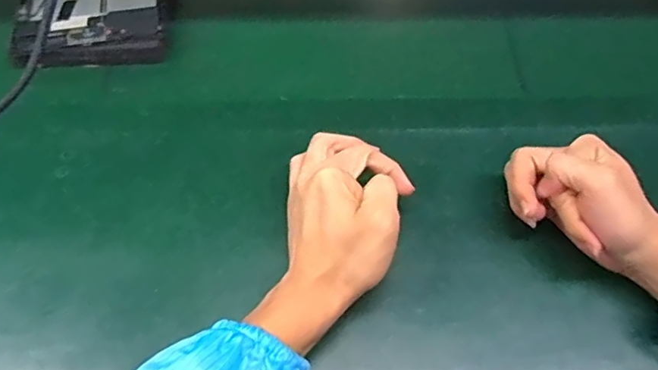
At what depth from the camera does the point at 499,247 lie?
0.440 metres

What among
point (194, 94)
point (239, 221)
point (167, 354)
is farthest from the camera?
point (194, 94)

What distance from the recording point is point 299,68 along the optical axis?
53.1 cm

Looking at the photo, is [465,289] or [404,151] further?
[404,151]

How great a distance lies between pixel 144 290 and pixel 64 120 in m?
0.205

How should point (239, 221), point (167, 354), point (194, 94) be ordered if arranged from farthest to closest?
point (194, 94) > point (239, 221) > point (167, 354)

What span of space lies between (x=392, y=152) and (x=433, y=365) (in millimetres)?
192

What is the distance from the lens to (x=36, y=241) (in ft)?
1.426

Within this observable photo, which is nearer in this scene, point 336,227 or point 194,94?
point 336,227

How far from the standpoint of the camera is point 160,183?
0.475m

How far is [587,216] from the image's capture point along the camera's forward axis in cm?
37.8

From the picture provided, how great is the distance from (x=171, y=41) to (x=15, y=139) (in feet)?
0.582

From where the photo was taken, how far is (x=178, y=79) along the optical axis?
529 mm

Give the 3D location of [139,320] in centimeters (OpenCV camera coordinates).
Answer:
(-14.5, 10.3, 40.7)

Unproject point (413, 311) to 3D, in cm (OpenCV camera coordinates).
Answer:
(6.6, 9.7, 41.1)

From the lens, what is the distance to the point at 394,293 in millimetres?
418

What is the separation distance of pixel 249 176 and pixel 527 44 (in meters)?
0.337

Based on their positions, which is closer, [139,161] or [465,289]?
[465,289]

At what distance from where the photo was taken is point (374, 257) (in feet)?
1.192

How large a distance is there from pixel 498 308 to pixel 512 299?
0.54 inches

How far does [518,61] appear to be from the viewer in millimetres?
553

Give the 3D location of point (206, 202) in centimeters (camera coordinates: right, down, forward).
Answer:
(-10.9, 1.5, 46.9)

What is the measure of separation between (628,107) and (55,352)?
1.863 ft
